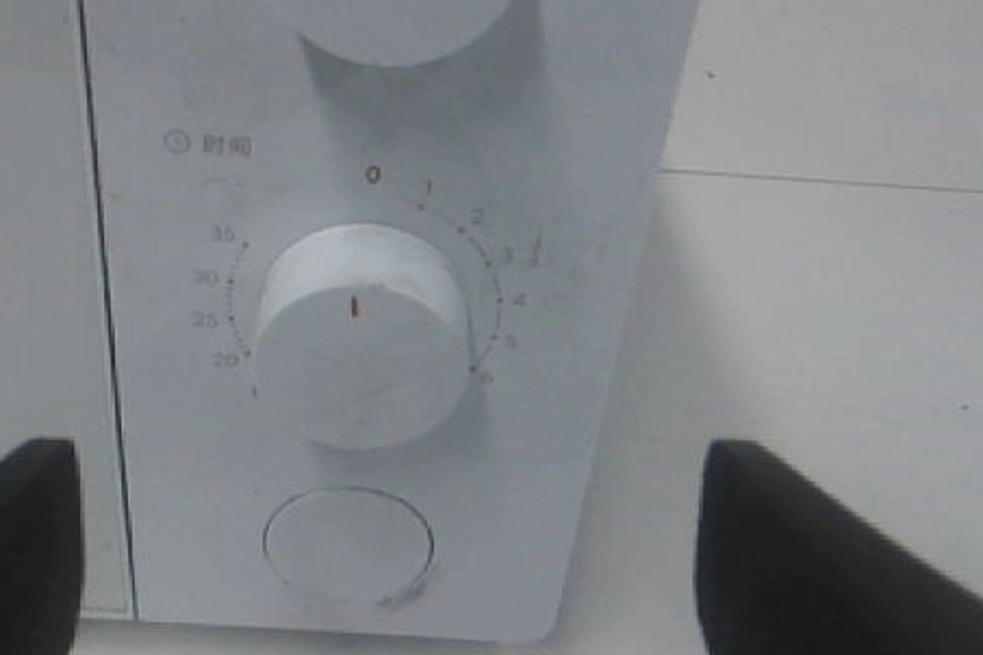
Q: Distance, please: fingertips to the round button. Round it. Tell me briefly.
A: It's 11 centimeters.
